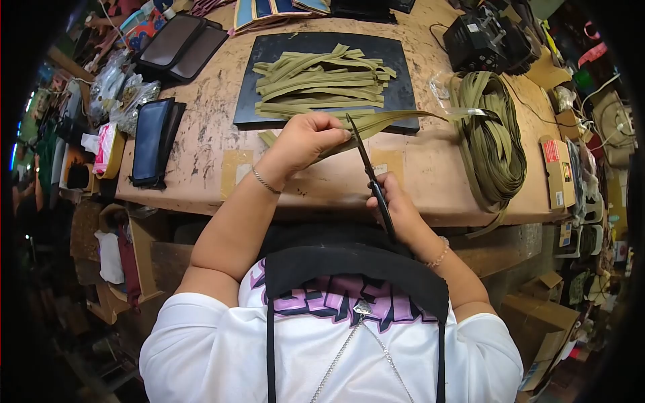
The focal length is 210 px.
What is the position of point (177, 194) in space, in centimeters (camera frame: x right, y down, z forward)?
(-35.8, -1.1, 39.6)

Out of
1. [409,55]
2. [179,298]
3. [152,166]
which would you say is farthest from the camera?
[409,55]

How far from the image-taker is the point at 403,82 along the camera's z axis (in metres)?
0.414

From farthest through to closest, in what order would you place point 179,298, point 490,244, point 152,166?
point 490,244, point 152,166, point 179,298

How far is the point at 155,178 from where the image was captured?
0.366 meters

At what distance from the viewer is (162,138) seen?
37.8 centimetres

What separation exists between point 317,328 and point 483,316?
0.241 meters

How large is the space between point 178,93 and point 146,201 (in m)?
0.318

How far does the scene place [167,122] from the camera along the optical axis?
38.6 cm

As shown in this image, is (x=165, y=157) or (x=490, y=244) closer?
(x=165, y=157)

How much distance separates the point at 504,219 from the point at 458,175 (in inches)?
8.81

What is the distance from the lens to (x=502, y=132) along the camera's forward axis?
0.328 meters

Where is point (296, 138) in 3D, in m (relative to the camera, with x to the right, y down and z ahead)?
(-0.040, -0.077, 0.254)

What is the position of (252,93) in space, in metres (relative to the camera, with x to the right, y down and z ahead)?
(-0.169, -0.234, 0.397)

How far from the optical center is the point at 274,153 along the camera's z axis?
0.254 m

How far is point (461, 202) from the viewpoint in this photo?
1.366ft

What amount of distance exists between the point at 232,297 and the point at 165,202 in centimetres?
38.7

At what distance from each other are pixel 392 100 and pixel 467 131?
0.201 metres

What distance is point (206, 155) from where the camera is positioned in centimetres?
40.8

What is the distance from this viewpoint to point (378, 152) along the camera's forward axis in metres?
0.419

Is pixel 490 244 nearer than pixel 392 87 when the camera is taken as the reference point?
No

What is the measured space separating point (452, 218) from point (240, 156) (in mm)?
504
